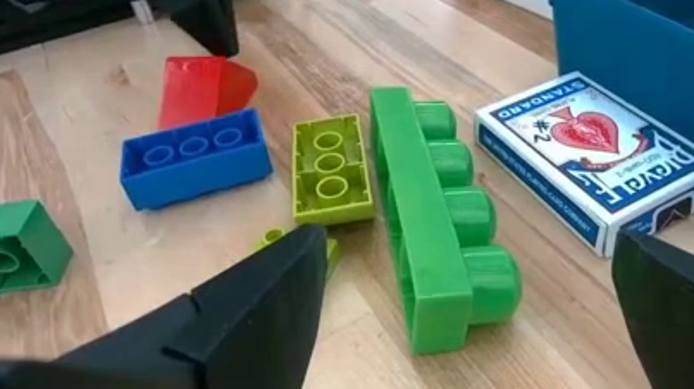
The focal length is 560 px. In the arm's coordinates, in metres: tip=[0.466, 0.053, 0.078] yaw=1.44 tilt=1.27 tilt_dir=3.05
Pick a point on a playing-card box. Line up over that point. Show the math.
Playing-card box: pixel (600, 160)
Where the gripper would land: below the picture
Gap right in the picture ≈ 0.059 m
Gap up in the picture ≈ 0.112 m
Picture right, in the arm's axes = (cos(yaw), sin(yaw)) = (cos(1.44), sin(1.44)) = (0.130, 0.991)
Picture up, in the arm's axes = (-sin(yaw), cos(yaw)) = (-0.991, 0.130)
Move = gap right × picture right + gap up × picture up = 0.059 × (0.130, 0.991) + 0.112 × (-0.991, 0.130) = (-0.103, 0.073) m
New position = tip + move = (0.466, 0.053) + (-0.103, 0.073) = (0.363, 0.126) m
Distance to move = √((-0.103)² + 0.073²) = 0.126 m
Lined up to begin with (within 0.02 m)? 0.126 ≥ 0.02, so no
